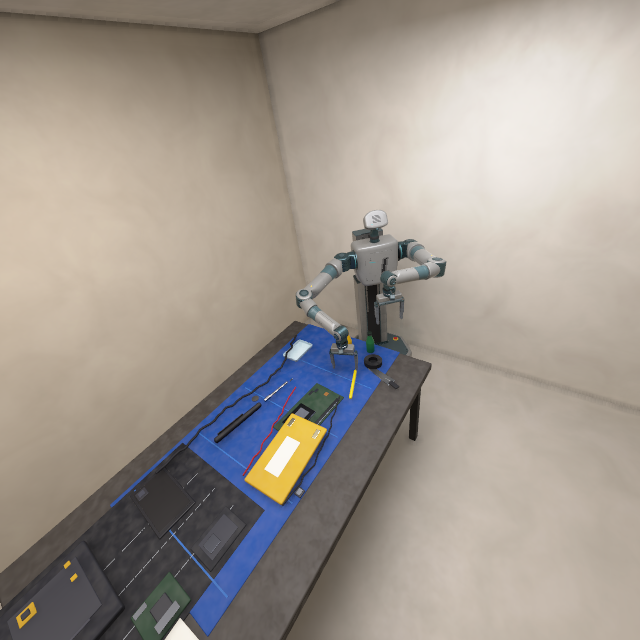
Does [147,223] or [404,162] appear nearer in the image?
[147,223]

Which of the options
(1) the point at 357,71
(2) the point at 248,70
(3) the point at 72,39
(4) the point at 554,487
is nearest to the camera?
(3) the point at 72,39

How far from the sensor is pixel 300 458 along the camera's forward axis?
136.1 cm

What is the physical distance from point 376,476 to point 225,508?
3.662ft

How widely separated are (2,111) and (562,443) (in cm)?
358.9

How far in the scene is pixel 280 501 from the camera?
1233mm

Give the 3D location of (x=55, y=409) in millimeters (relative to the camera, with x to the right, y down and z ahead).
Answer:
(-1563, 529, 1766)

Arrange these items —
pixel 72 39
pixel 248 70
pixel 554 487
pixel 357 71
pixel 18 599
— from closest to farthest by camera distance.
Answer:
pixel 18 599
pixel 72 39
pixel 554 487
pixel 357 71
pixel 248 70

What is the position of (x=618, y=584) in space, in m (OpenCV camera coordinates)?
(1.433, 1.270, 1.435)

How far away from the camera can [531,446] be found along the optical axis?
202.4 cm

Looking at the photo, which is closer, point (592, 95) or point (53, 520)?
point (592, 95)

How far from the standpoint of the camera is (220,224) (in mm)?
2361

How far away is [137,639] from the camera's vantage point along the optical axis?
0.965 m

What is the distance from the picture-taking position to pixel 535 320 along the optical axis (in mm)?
2193

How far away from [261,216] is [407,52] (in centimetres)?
153.0

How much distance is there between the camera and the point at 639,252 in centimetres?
167.3

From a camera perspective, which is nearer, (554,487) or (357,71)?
(554,487)

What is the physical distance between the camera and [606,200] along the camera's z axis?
1637 millimetres

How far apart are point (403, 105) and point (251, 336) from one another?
87.01 inches

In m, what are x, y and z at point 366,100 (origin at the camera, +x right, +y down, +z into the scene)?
(0.320, -1.509, 2.054)

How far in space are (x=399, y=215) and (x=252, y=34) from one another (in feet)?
5.606

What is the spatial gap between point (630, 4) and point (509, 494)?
8.087 feet

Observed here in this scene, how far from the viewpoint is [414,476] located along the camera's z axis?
197.4 cm
